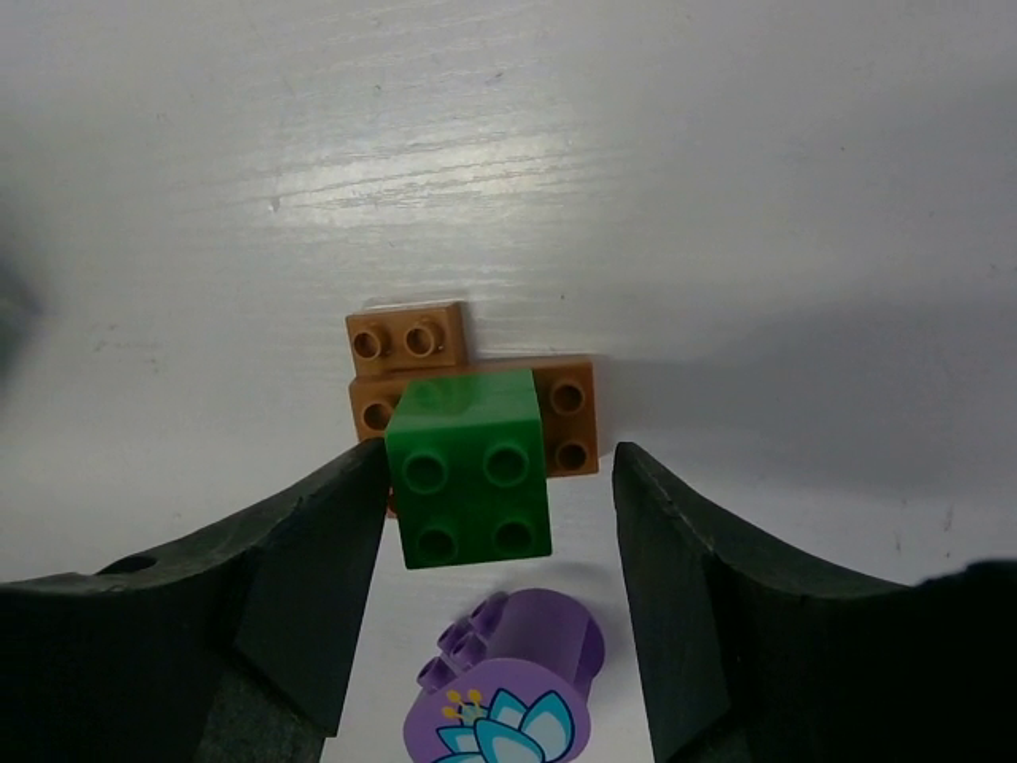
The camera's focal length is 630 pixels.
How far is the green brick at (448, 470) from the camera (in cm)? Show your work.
True size ≈ 3.0 cm
Endpoints: (393, 476), (544, 461)
Size in the image = √((544 - 393)² + (476 - 461)²) = 152 px
Distance = focal length × true size / size in the image = 630 × 3.0 / 152 = 12.4 cm
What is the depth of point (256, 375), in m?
0.199
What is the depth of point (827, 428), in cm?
15.8
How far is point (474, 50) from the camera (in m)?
0.153
